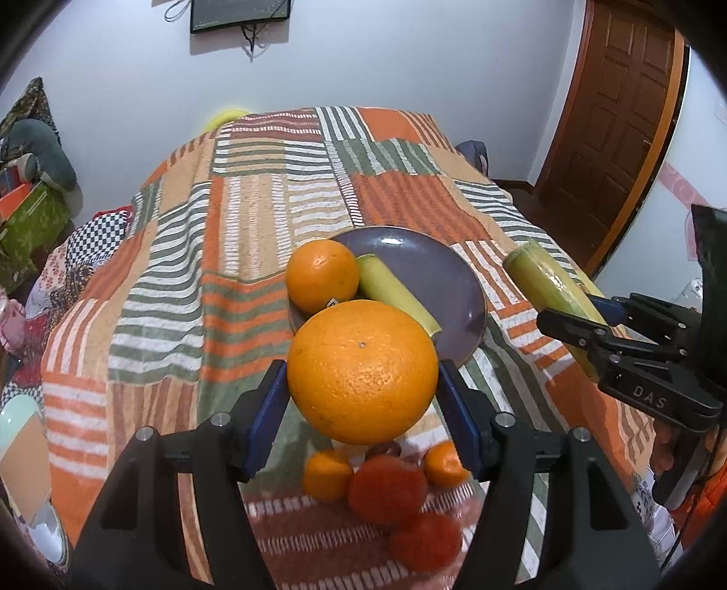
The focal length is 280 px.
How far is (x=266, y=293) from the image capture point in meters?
0.277

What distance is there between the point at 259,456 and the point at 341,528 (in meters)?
0.134

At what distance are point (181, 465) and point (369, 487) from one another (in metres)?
0.110

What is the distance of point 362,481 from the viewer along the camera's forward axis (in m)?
0.134

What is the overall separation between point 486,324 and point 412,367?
0.195m

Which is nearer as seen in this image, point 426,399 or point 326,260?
point 426,399

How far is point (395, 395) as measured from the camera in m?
0.092

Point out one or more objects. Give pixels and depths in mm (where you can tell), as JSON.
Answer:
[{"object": "dark fruit", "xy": [386, 449], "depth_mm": 177}, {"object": "big orange", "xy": [362, 371], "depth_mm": 93}, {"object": "smaller orange", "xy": [321, 276], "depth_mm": 226}, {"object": "bed", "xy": [255, 218], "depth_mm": 344}, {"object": "plate", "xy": [459, 290], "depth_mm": 282}, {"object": "wooden door", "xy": [623, 122]}]

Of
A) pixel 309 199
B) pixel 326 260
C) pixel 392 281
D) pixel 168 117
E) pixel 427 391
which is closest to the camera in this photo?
pixel 427 391

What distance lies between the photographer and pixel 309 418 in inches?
3.84

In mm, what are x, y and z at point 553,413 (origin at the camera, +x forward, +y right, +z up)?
(193, 170, -109)

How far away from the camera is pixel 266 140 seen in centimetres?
41.4

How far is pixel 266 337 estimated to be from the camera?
242 mm

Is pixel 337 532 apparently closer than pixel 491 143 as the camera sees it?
Yes

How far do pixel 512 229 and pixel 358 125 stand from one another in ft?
1.252

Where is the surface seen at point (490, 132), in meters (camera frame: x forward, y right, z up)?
(1.463, 0.821, 1.045)

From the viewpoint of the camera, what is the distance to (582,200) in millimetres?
1482

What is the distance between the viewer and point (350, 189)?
394mm
